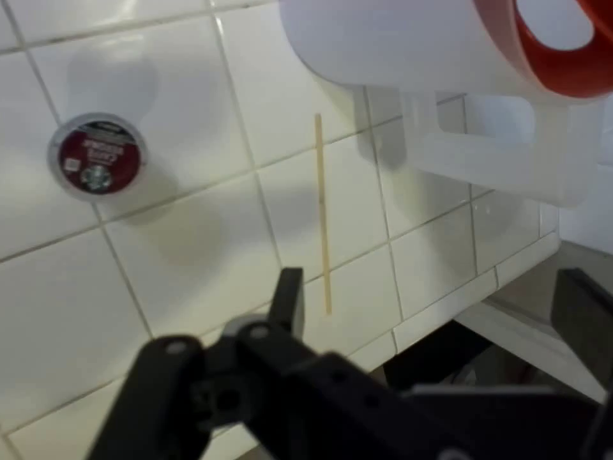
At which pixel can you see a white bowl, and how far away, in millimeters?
white bowl not visible
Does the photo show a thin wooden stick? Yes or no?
yes
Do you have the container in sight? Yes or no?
yes
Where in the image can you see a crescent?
not visible
